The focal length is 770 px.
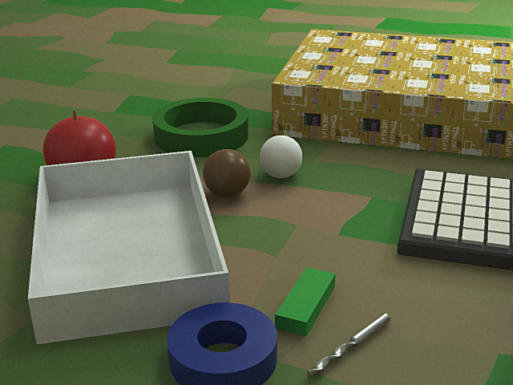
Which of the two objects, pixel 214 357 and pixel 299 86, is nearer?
pixel 214 357

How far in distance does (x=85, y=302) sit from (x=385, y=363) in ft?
0.660

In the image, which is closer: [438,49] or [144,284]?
[144,284]

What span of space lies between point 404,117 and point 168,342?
0.378 m

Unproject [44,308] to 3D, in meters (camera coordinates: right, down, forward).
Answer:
(-0.140, 0.076, 0.509)

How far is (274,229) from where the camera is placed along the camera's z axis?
0.646 metres

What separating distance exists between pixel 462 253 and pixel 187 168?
0.254m

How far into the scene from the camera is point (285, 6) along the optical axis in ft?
4.110

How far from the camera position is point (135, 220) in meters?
0.658

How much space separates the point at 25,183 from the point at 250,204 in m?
0.217

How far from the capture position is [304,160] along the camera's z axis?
0.761 metres

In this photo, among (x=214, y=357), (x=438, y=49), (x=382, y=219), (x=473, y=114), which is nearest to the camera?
(x=214, y=357)

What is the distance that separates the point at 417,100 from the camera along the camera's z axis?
75.2 cm

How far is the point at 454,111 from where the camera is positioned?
2.448 feet

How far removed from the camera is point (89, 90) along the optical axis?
36.93 inches

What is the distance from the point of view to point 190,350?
0.485m

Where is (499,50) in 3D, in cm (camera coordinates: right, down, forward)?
(27.1, -15.8, 86.2)
